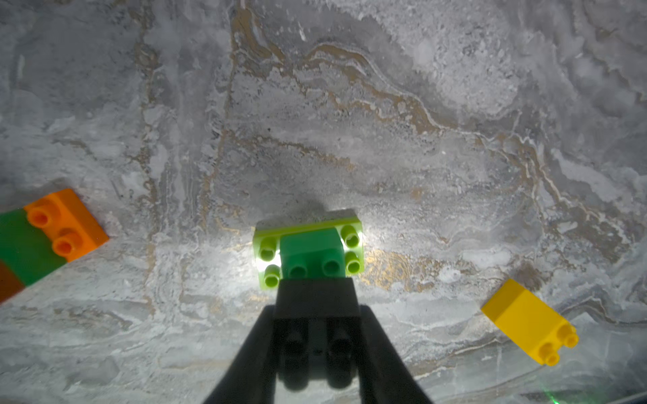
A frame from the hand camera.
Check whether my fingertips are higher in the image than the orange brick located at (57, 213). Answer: No
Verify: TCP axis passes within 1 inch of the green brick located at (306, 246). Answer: Yes
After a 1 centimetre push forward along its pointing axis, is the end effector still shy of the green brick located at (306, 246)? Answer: Yes
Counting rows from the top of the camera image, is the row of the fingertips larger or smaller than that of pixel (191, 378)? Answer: Smaller
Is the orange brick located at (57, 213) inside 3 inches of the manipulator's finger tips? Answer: No
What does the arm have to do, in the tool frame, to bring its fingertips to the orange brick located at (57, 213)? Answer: Left by 5.1 inches, up by 1.1 inches, forward by 1.3 inches
